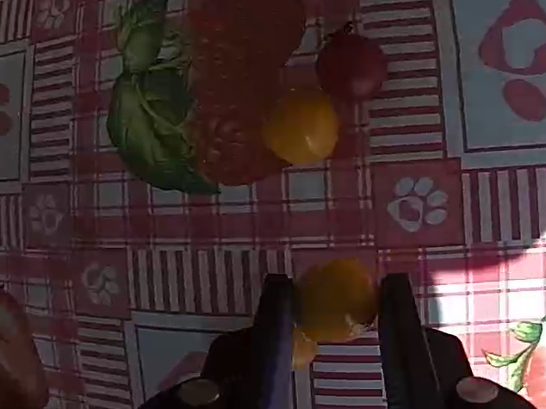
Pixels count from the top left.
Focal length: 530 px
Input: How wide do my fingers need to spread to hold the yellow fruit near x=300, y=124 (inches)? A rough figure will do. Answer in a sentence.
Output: The real-world width of the yellow fruit near x=300, y=124 is close to 1 inch.
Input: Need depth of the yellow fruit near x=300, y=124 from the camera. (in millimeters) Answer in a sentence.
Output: In camera coordinates, the yellow fruit near x=300, y=124 has a depth of 164 millimeters.
